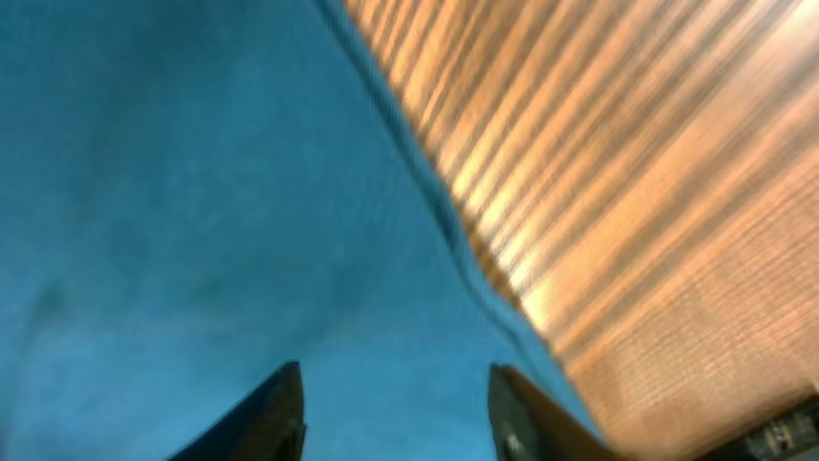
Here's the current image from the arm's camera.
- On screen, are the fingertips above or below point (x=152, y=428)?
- Above
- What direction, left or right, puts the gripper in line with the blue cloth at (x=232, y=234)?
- Left
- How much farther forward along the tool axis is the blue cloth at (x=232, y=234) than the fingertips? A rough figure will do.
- 0.07 m
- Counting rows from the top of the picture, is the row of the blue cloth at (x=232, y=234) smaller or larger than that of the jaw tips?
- Smaller
